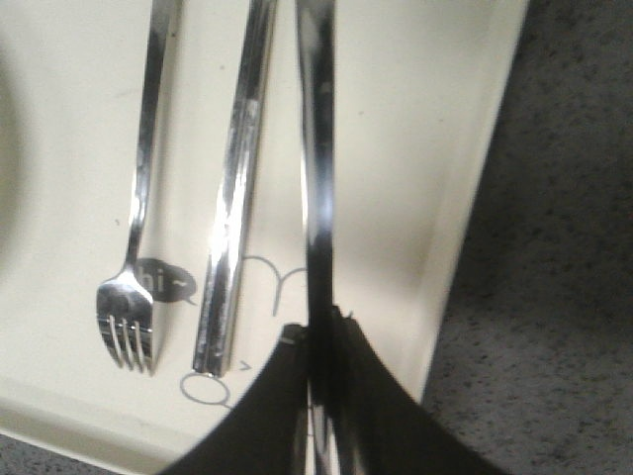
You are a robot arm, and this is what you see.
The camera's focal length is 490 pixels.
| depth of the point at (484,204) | 7.0 in. |
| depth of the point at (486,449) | 7.7 in. |
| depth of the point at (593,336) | 7.1 in. |
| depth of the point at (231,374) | 8.2 in. |
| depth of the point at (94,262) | 8.2 in. |
